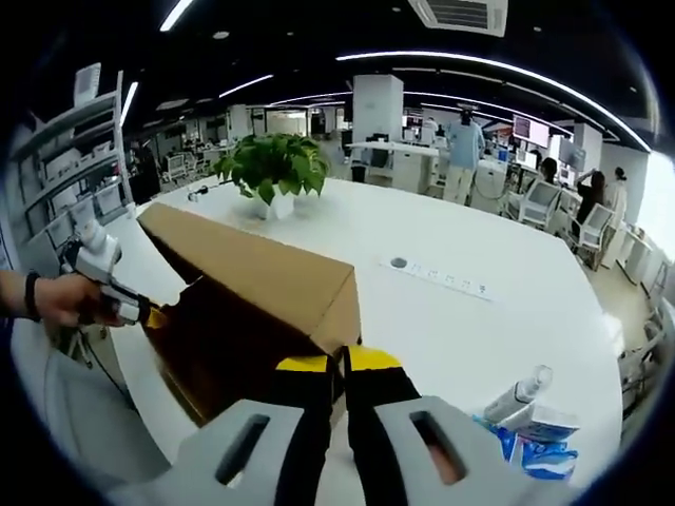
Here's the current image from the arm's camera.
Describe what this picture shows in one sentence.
A gripper is held near an open cardboard box on a white table with a leafy green plant, while people work in a large office behind it.
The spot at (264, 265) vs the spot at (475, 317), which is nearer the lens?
Checking the spot at (264, 265) against the spot at (475, 317), the one with less depth is the spot at (264, 265).
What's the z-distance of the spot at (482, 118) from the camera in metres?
By my estimate, the spot at (482, 118) is 4.34 metres from the camera.
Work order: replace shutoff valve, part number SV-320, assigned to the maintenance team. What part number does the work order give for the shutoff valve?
Part number SV-320
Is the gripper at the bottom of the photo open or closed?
The gripper looks nearly closed, with its yellow tips close together.
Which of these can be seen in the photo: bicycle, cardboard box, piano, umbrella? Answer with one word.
Box
